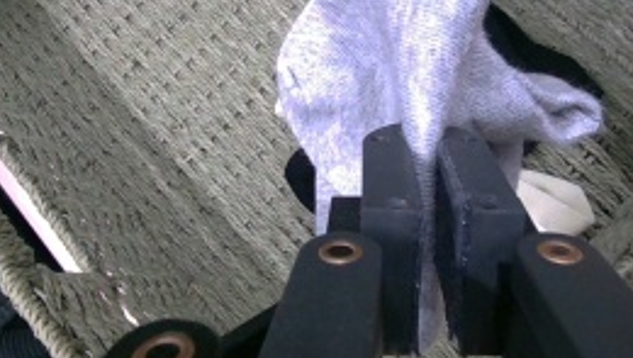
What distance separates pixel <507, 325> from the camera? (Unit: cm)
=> I'd say 7.7 cm.
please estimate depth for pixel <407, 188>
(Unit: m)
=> Its depth is about 0.083 m.
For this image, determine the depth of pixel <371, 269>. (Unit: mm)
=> 69 mm.
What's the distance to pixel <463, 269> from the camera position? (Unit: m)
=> Its depth is about 0.078 m.
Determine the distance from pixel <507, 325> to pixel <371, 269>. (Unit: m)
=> Looks like 0.024 m.
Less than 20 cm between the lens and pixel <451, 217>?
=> yes
